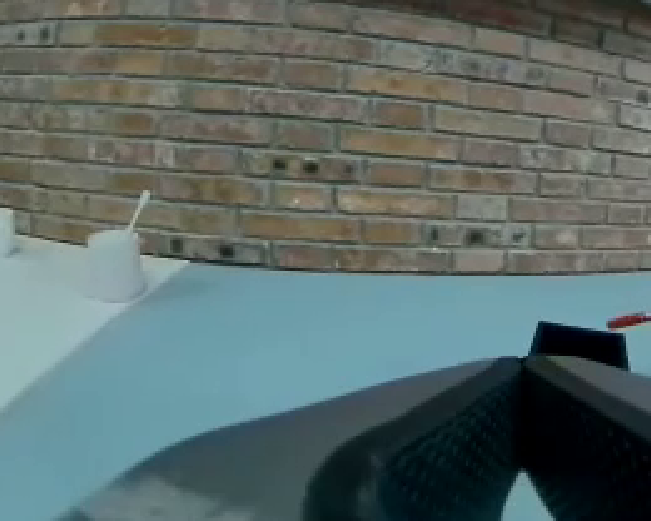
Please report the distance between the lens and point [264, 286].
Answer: 0.721 m
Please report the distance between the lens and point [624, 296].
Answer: 0.581 m
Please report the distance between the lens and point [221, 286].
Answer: 0.719 m
